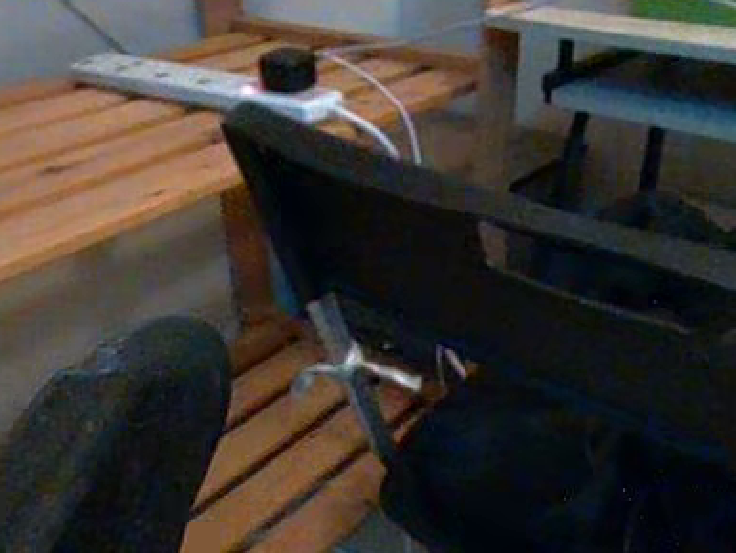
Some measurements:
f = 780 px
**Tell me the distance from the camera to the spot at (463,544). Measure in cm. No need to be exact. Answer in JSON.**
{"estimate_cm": 58}

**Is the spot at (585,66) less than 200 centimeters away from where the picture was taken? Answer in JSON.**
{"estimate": true}

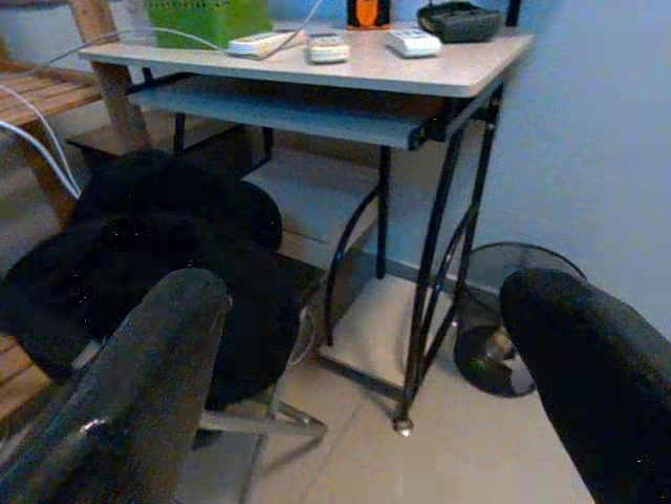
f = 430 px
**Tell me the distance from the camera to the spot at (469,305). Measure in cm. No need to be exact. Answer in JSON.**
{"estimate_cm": 106}

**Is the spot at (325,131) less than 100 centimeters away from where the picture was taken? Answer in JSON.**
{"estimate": true}

